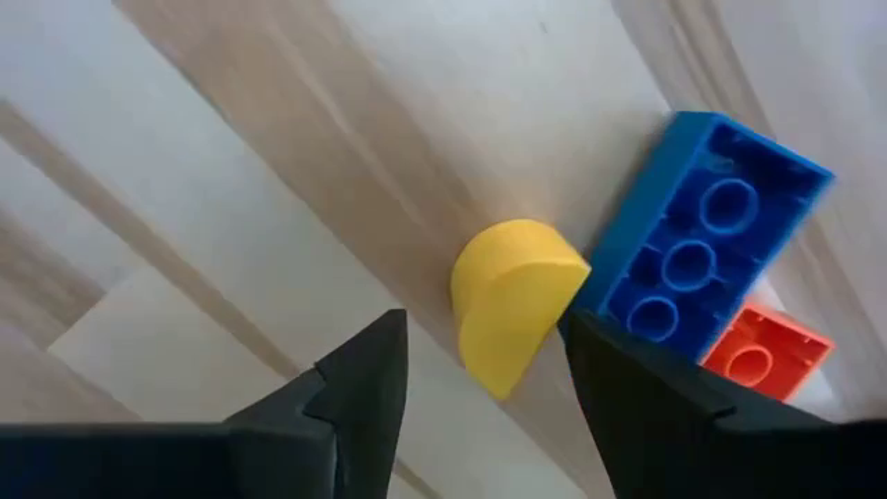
To point right at the yellow block at column 521, row 270, I need to shift 0.5 cm to the right and 1.6 cm up.
The gap from the gripper tips to the blue block at column 722, row 196 is around 6.2 cm.
The up/down move of the end effector in its own frame that lines it up with the orange block at column 768, row 352 is 0.9 cm down.
The orange block at column 768, row 352 is positioned to the gripper's right.
